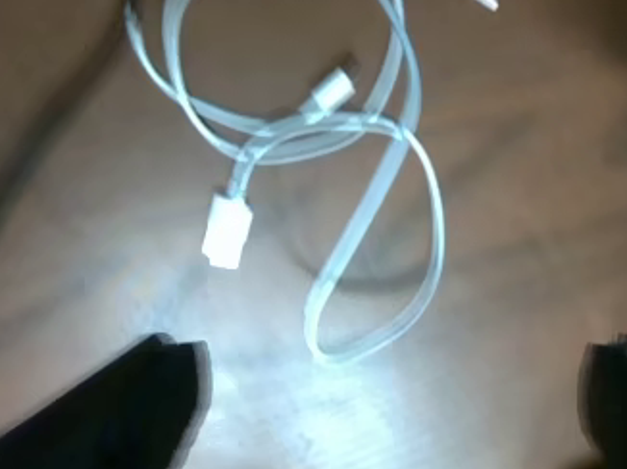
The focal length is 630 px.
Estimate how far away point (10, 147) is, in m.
0.24
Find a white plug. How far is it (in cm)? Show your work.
Pixel: (227, 225)
Endpoints: (219, 266), (234, 196)
Apparent size = sqrt((234 - 219)^2 + (266 - 196)^2) = 72 px
Physical size ≈ 3.1 cm
Distance = focal length * physical size / apparent size = 630 * 3.1 / 72 = 27.1 cm
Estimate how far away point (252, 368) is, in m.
0.28
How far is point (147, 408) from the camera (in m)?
0.09
